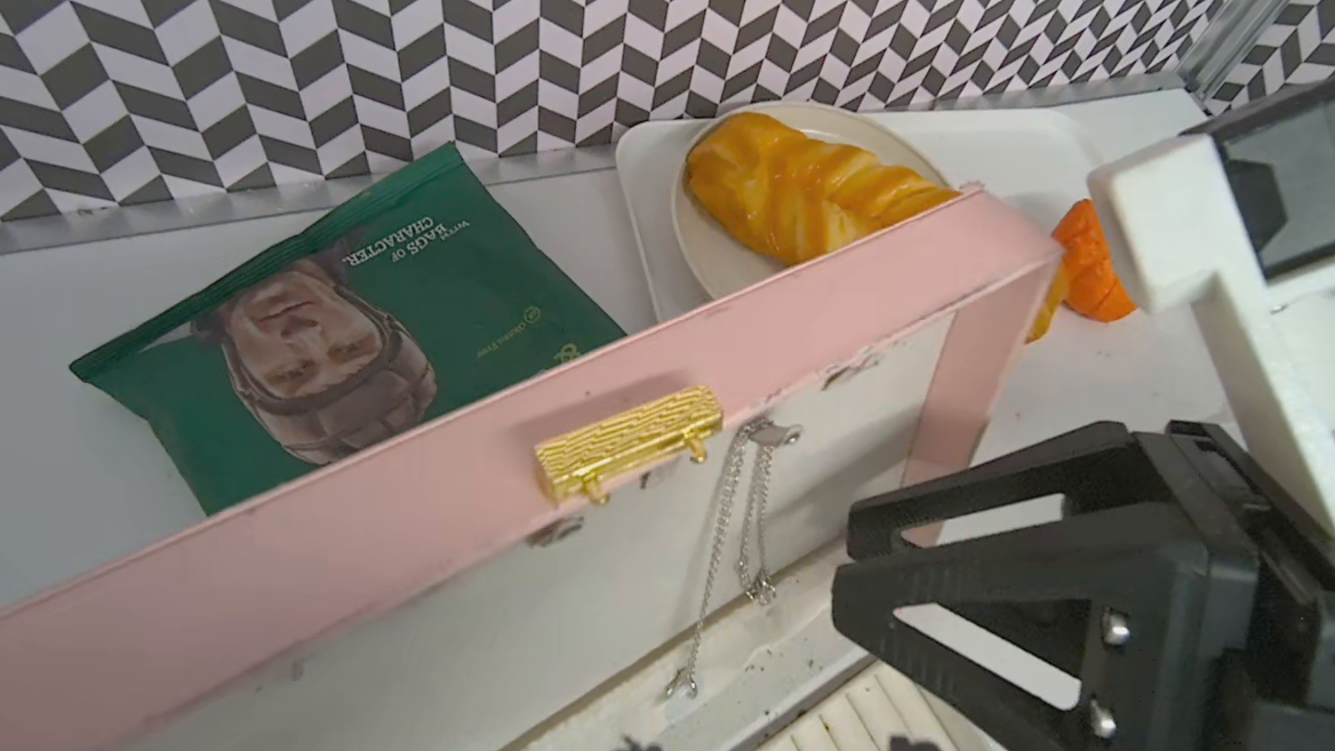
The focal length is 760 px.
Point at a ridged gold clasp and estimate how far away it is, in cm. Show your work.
Position in the image: (628, 441)
Endpoints: (541, 484), (723, 415)
Apparent size = sqrt((723 - 541)**2 + (484 - 415)**2) = 195 px
Actual size ~ 3.5 cm
Distance = focal length * actual size / apparent size = 760 * 3.5 / 195 = 13.6 cm
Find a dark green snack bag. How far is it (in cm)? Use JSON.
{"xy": [369, 309], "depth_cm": 39.3}
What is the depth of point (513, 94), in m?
0.46
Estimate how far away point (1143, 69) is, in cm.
70.9
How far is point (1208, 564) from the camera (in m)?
0.14
